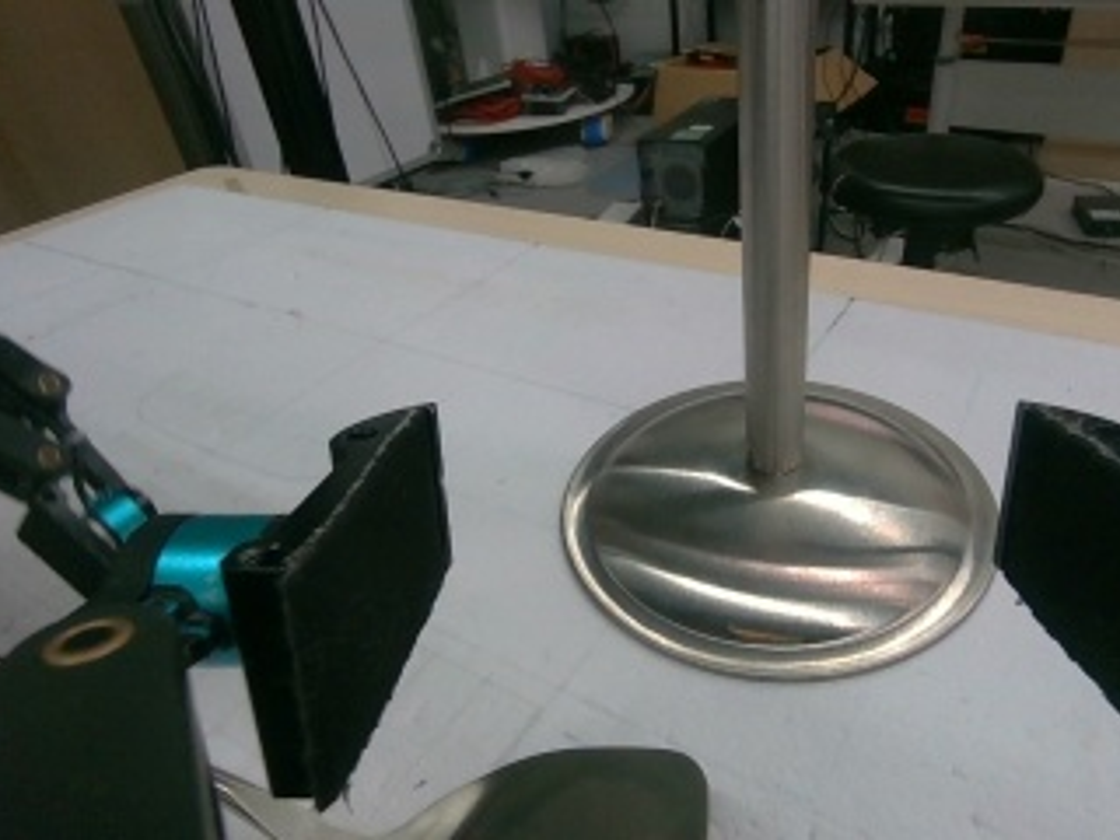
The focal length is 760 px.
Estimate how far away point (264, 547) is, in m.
0.067
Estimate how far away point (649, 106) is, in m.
3.119
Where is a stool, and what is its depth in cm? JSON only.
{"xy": [936, 183], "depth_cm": 107.5}
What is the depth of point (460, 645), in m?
0.227
